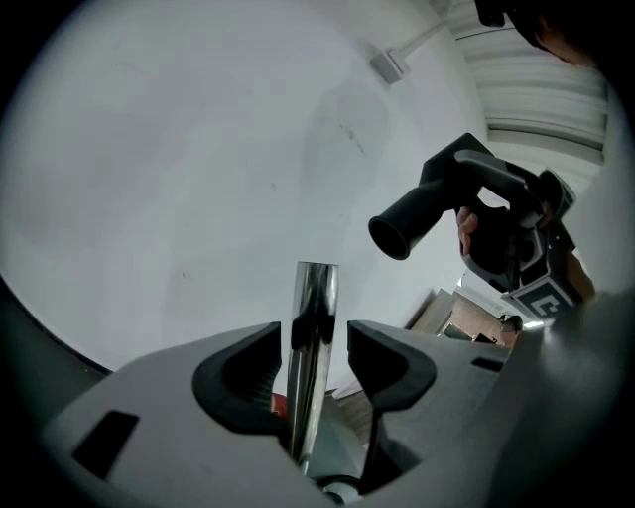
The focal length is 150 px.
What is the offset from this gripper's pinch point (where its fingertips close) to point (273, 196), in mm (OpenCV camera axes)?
(-89, -156, 150)

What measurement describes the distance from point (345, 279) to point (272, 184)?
31.0cm

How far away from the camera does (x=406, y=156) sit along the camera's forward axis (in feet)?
1.158

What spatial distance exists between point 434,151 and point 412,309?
83.5cm

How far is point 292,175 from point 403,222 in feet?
0.764

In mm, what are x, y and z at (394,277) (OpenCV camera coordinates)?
(301, 98, 542)

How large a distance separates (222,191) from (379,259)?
0.448 m

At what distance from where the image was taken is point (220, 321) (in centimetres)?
30.3

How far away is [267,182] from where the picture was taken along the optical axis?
24.6 centimetres

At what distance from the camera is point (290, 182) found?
0.263 meters

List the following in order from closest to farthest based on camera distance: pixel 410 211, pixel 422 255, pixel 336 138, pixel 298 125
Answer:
pixel 410 211
pixel 298 125
pixel 336 138
pixel 422 255

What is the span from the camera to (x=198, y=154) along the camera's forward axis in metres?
0.179

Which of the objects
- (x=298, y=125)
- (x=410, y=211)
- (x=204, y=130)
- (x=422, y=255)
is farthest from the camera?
(x=422, y=255)

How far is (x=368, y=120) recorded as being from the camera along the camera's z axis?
27.1 centimetres

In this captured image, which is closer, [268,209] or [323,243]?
[268,209]

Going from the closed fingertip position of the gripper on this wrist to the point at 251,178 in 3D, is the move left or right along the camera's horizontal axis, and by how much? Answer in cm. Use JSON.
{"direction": "left", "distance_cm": 12.2}

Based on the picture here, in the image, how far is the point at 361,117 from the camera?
0.263 m

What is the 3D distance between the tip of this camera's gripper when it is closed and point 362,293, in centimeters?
41.2

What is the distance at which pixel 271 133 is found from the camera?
0.214 metres

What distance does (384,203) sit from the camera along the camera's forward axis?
1.250 ft

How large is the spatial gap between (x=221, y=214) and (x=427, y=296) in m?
1.162

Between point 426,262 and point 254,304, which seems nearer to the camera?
point 254,304

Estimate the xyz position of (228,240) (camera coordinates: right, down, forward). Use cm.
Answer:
(-16.4, -2.2, 25.4)

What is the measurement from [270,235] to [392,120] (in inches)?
16.85

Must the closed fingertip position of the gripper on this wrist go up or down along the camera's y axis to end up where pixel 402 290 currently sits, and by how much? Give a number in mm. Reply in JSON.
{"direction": "down", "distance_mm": 120}

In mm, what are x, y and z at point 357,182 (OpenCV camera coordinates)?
(94, -163, 322)
